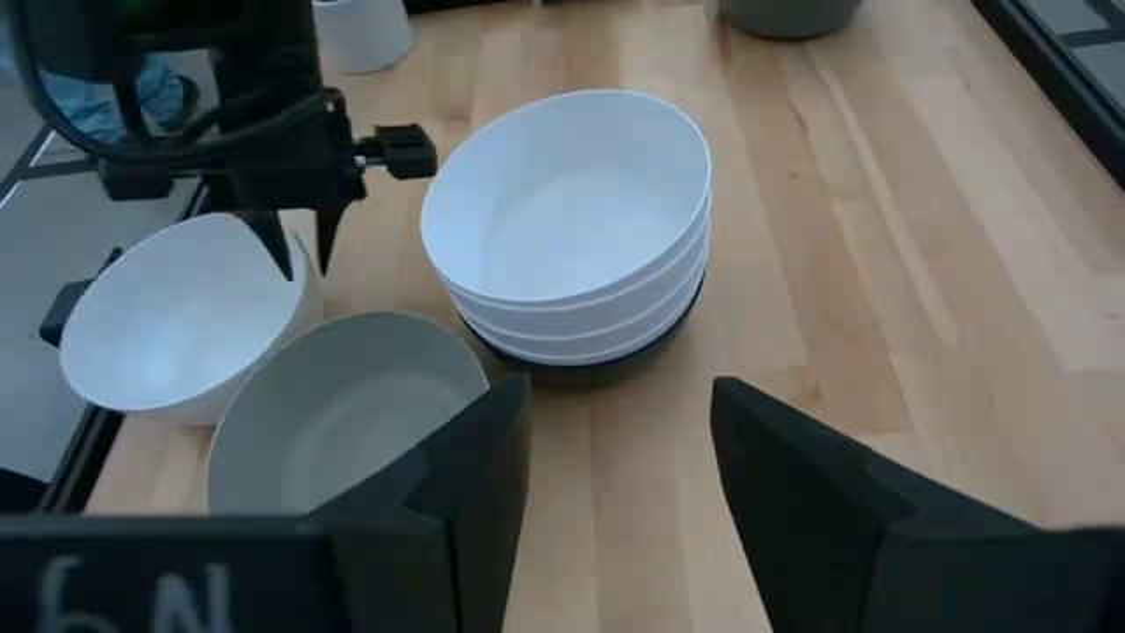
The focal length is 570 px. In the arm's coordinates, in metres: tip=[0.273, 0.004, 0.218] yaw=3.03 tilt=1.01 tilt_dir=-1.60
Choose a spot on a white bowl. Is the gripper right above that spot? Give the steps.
White bowl: at (176, 317)
Going straight down, the gripper lands at: (642, 616)
Gap right in the picture ≈ -0.327 m
Gap up in the picture ≈ 0.200 m
Picture right, in the arm's axes = (cos(yaw), sin(yaw)) = (cos(3.03), sin(3.03)) = (-0.994, 0.111)
Picture up, in the arm's axes = (-sin(yaw), cos(yaw)) = (-0.111, -0.994)
Move = gap right × picture right + gap up × picture up = -0.327 × (-0.994, 0.111) + 0.200 × (-0.111, -0.994) = (0.303, -0.235) m
Goal = tip + move = (0.273, 0.004) + (0.303, -0.235) = (0.576, -0.231) m
Length of the move = √(0.303² + (-0.235)²) = 0.383 m
Lined up (within 0.02 m)? 0.383 ≥ 0.02, so no
